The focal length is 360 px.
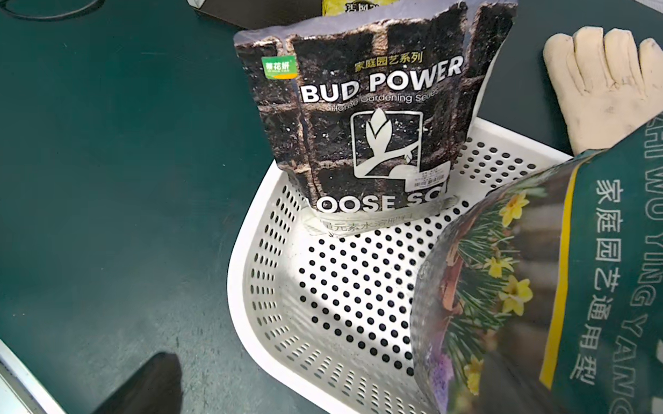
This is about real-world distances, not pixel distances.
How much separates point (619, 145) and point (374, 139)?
0.465 ft

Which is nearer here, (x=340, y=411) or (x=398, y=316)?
(x=340, y=411)

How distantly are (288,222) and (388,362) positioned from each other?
153mm

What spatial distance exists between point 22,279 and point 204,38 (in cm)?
31.9

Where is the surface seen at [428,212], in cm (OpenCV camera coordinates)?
(9.3, 0.4, 35.3)

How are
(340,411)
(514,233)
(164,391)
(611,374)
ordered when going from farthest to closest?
(340,411), (514,233), (611,374), (164,391)

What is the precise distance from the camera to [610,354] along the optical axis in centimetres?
16.6

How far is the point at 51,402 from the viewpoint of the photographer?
33.6cm

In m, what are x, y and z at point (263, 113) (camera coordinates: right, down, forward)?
(-0.047, -0.061, 0.246)

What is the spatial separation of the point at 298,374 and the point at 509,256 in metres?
0.159

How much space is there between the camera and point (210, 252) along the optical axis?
37.6 cm

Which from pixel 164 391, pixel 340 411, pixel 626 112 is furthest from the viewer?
pixel 626 112

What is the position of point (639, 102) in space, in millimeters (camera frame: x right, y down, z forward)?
(352, -113, 414)

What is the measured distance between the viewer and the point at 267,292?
33.8 cm

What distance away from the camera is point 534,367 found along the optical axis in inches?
7.57

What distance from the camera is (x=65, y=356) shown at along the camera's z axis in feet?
1.139

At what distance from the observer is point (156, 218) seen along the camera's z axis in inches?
15.10

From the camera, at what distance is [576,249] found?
0.191 meters

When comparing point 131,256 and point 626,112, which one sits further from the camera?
point 626,112

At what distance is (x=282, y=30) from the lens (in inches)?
7.90

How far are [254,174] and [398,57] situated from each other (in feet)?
0.751

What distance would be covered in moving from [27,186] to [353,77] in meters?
0.392

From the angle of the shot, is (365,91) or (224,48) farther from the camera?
(224,48)
